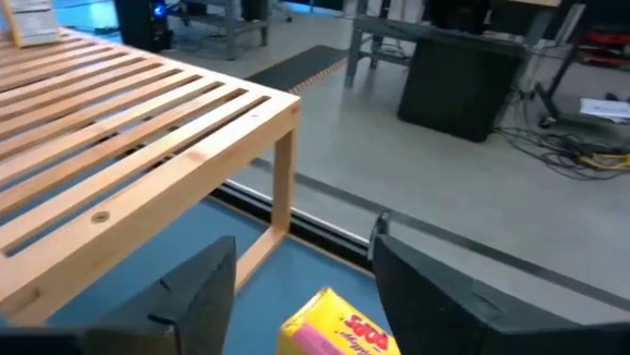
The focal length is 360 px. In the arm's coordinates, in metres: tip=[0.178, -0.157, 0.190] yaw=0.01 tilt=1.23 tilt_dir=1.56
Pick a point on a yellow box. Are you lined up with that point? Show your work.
Yellow box: pixel (338, 354)
Going straight down, the gripper lands at: (296, 323)
Error right in the picture ≈ 0.029 m
Error up in the picture ≈ 0.017 m, after correcting for the viewing angle (in raw pixels, the point is below the landing spot)
Picture right, in the arm's axes = (cos(yaw), sin(yaw)) = (cos(0.01), sin(0.01)) = (1.000, 0.010)
Picture up, in the arm's axes = (-sin(yaw), cos(yaw)) = (-0.010, 1.000)
Move = error right * picture right + error up * picture up = 0.029 * (1.000, 0.010) + 0.017 * (-0.010, 1.000) = (0.029, 0.017) m
Target = tip + move = (0.178, -0.157) + (0.029, 0.017) = (0.207, -0.140) m
Distance to move = sqrt(0.029^2 + 0.017^2) = 0.034 m
Lined up (within 0.02 m)? 0.034 >= 0.02, so no
